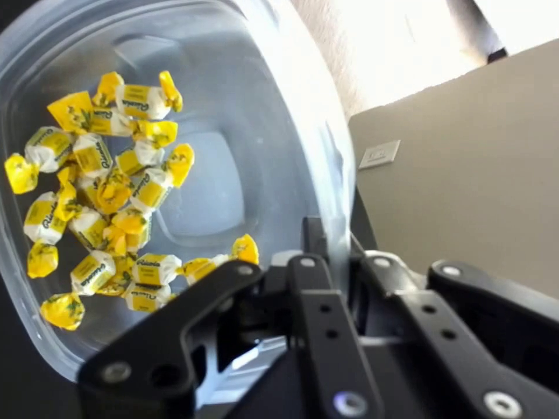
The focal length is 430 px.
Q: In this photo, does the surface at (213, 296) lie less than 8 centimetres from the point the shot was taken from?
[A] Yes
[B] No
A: [B]
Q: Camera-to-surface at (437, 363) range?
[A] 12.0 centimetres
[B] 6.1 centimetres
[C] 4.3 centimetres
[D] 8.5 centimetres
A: [D]
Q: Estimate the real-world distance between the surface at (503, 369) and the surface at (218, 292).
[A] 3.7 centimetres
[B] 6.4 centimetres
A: [B]
